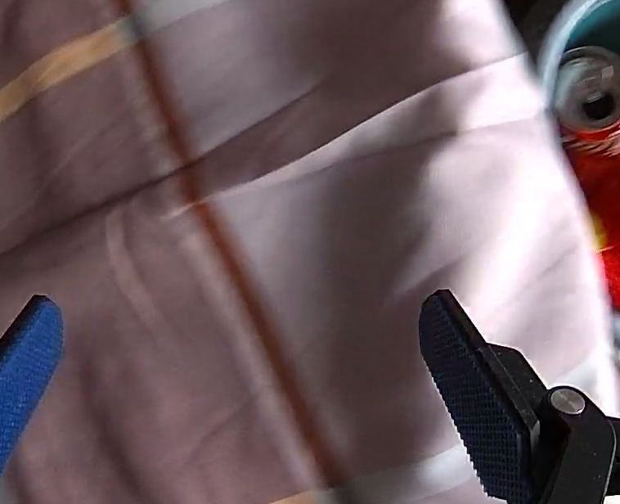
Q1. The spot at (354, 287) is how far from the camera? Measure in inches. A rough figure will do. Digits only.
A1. 6

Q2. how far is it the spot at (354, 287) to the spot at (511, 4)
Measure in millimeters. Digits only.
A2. 487

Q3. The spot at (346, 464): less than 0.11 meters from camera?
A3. No.

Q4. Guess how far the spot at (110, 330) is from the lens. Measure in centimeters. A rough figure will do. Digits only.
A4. 18

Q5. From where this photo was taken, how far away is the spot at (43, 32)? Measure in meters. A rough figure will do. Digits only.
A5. 0.19

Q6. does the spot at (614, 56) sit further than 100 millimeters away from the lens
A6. Yes.

